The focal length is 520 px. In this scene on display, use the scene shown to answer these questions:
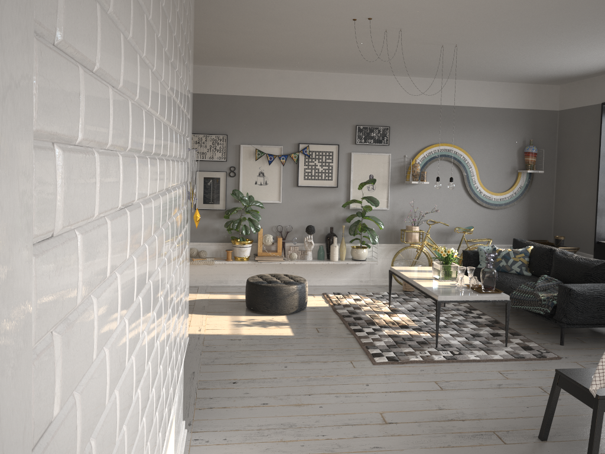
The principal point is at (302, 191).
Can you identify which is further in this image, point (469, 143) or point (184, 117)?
point (469, 143)

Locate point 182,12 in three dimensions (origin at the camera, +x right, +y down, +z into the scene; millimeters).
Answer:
(-535, -801, 2338)

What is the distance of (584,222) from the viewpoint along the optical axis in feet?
23.7

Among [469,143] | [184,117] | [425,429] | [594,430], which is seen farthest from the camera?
[469,143]

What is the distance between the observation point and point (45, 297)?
613 millimetres

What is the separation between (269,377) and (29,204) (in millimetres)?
3834

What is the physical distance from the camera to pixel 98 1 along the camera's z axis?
2.84 feet

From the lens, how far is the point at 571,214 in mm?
7513

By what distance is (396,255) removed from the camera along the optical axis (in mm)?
7364

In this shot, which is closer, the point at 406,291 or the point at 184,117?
the point at 184,117

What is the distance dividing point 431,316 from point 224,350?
247cm

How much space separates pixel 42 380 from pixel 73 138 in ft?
1.03

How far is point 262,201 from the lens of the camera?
7.24m

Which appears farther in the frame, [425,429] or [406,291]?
[406,291]

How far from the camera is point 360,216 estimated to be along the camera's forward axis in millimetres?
7078

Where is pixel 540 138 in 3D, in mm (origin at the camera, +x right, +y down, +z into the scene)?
(3556, -796, 7817)

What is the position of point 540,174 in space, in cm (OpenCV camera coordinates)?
(358, -26, 785)

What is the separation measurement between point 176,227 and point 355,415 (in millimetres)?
2053

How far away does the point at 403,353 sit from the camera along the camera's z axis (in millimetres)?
4681

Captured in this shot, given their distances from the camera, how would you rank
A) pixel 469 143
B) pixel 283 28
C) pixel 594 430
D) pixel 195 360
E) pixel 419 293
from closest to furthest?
pixel 594 430 < pixel 195 360 < pixel 283 28 < pixel 419 293 < pixel 469 143

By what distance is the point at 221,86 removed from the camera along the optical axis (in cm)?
711

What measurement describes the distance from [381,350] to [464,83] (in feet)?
14.7

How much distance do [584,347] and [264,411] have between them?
132 inches
